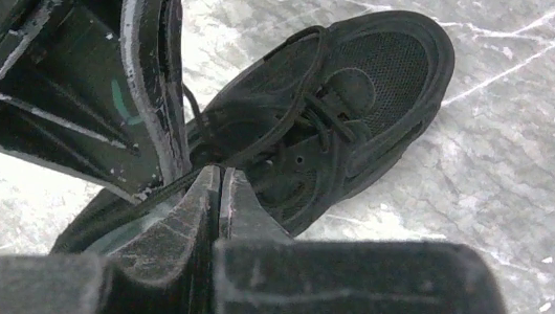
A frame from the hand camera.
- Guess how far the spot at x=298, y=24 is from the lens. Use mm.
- Depth: 311 mm.
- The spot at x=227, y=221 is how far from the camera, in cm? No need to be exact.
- Roughly 10 cm from the viewpoint.
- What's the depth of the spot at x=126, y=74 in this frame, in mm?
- Roughly 125 mm from the viewpoint.
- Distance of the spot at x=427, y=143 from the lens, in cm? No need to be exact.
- Estimated at 32 cm.
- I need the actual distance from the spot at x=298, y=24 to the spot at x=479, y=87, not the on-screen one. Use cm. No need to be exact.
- About 13 cm.
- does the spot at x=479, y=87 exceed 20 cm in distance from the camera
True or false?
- True
